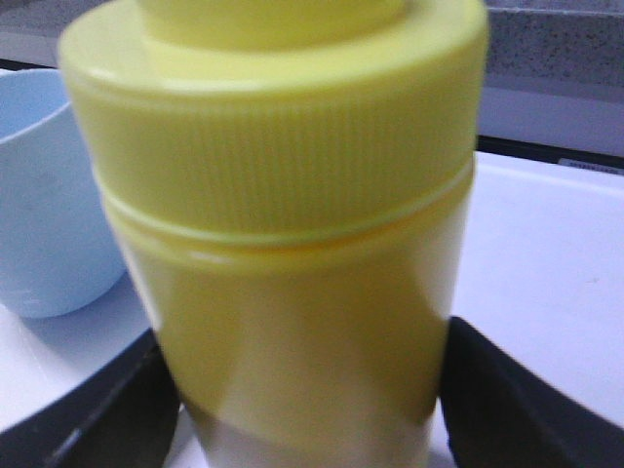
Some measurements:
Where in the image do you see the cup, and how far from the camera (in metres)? x=39, y=194, 0.165 m
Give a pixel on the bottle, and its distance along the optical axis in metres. x=292, y=194, 0.062 m
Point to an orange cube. I can't tell, because I don't see any orange cube.
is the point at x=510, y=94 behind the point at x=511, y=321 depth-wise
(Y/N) Y
